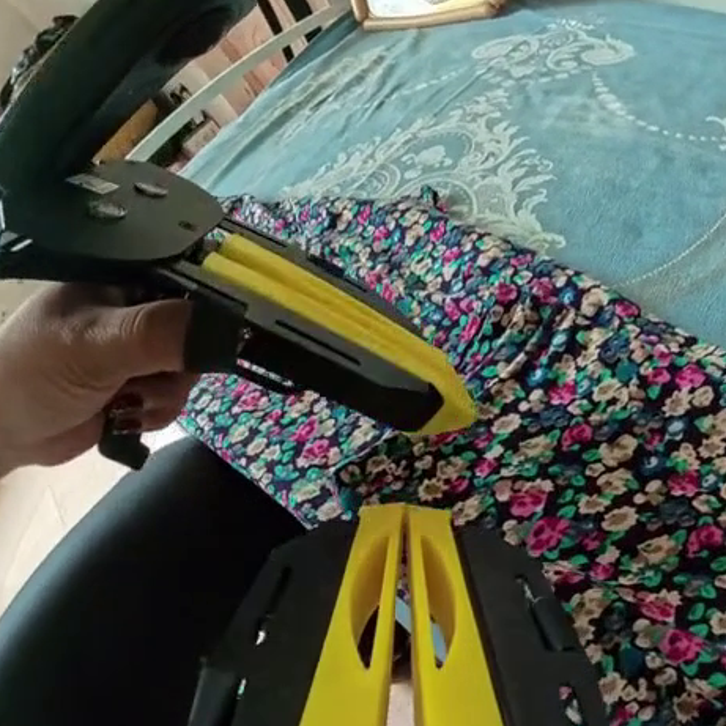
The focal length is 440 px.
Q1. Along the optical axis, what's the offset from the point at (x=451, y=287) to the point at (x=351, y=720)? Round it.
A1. Approximately -30 centimetres.

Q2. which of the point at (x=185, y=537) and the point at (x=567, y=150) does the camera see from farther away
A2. The point at (x=567, y=150), I'd say.

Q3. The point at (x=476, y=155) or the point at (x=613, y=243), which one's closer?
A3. The point at (x=613, y=243) is the nearer one.

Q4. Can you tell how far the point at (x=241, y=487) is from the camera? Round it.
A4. The camera is 35 centimetres from the point at (x=241, y=487).

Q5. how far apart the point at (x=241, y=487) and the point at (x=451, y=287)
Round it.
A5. ~23 centimetres

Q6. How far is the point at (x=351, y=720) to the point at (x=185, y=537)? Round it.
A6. Approximately 31 centimetres.

